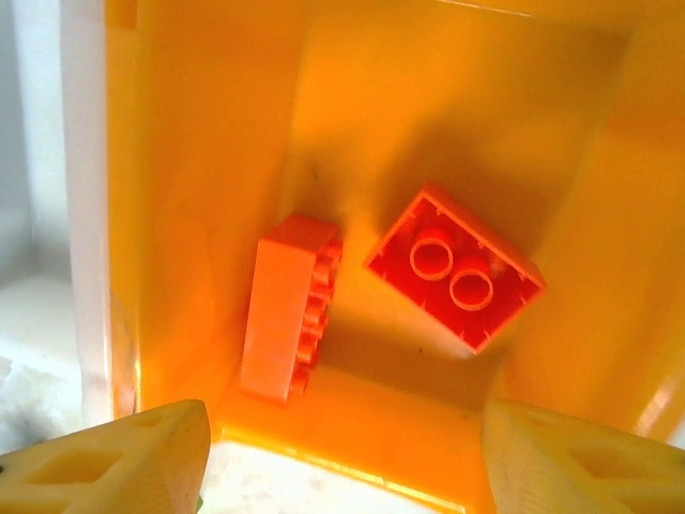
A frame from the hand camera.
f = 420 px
Q: Can you tell how far the orange-yellow bin @ (193, 161) is from the camera? Use millimetres. Digits only.
A: 99
Q: Estimate the real-world distance between the spot at (566, 39) and the orange-yellow bin @ (193, 161). Use millimetres. Digits only.
A: 110
Q: How distant is the spot at (503, 331) from the spot at (116, 495)? Use millimetres. Digits only.
A: 134
Q: Which is closer to the camera if you compare the spot at (247, 251) and the spot at (116, 495)?
A: spot at (116, 495)
Q: distance from camera to the spot at (503, 331)? Use millimetres. Digits only.
A: 156
